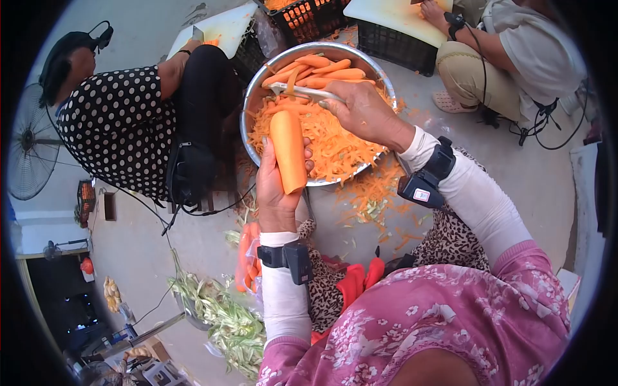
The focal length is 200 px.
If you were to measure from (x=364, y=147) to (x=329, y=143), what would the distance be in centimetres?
10.8

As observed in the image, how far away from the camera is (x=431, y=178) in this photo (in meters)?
0.233

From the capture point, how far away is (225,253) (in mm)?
878

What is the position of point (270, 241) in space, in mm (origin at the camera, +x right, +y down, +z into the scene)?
(-63, 84, 301)

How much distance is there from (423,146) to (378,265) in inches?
14.63

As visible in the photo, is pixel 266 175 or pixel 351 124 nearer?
pixel 351 124

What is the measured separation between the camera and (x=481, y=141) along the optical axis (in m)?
0.548

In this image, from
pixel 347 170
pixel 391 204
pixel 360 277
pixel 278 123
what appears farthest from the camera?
pixel 391 204

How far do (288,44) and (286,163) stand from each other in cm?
82.8

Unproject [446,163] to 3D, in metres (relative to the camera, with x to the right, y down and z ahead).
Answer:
(0.175, -0.031, 0.209)

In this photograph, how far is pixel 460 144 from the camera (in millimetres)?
571

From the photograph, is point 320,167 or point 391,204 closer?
point 320,167

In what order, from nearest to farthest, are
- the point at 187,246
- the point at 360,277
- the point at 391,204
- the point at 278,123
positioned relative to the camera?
the point at 278,123, the point at 360,277, the point at 391,204, the point at 187,246

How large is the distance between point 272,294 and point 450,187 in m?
0.318

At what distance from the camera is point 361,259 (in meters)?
0.714

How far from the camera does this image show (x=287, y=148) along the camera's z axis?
0.902 feet

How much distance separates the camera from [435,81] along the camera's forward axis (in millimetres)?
645

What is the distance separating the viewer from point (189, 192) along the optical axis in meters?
0.507

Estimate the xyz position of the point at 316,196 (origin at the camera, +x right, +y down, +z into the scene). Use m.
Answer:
(0.024, 0.034, 0.763)

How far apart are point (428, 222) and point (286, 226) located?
0.608 metres

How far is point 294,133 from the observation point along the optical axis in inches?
10.86

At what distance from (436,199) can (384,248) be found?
1.713 ft

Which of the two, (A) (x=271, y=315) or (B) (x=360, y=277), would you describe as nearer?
(A) (x=271, y=315)
